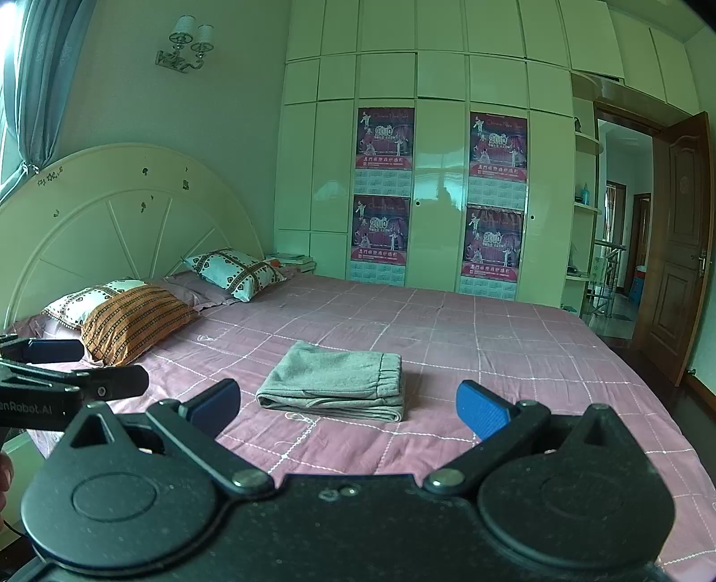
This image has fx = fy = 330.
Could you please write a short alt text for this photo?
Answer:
A folded grey garment lies on a pink bedspread in front of a black gripper.
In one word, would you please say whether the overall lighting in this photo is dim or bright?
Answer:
Dim
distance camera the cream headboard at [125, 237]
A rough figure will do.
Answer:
Measured from the camera, the cream headboard at [125, 237] is 1.1 meters away.
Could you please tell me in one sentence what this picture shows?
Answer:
The picture shows a bedroom with a large bed, patterned pillows, a folded grey garment, tall cabinets with posters on them and an open wooden door, seen from behind a black gripper.
